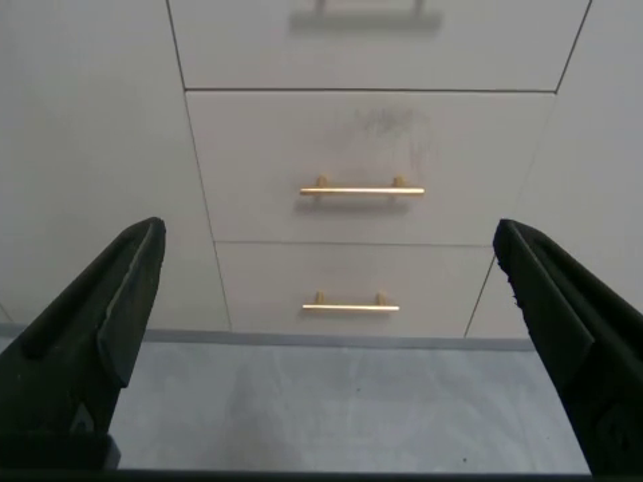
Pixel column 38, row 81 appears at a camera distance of 470 millimetres.
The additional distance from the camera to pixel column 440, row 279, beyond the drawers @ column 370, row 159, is 144 millimetres.
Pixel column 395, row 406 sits 786 millimetres from the camera.
